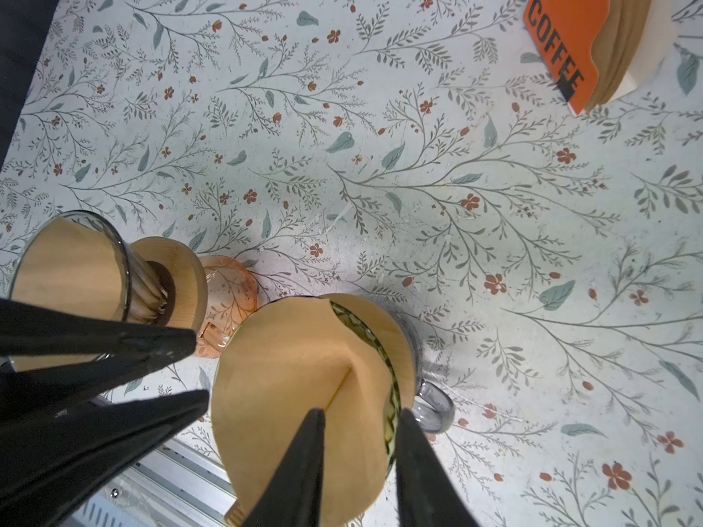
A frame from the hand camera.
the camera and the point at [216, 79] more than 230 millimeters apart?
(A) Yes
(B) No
A
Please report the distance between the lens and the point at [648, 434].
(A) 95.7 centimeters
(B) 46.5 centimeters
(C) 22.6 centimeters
C
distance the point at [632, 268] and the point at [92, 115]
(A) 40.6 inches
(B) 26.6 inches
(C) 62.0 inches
B
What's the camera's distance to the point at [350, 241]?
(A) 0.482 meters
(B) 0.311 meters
B
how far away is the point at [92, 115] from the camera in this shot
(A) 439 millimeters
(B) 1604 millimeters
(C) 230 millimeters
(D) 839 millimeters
A
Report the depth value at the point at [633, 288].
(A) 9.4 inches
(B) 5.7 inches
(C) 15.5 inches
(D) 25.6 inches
A
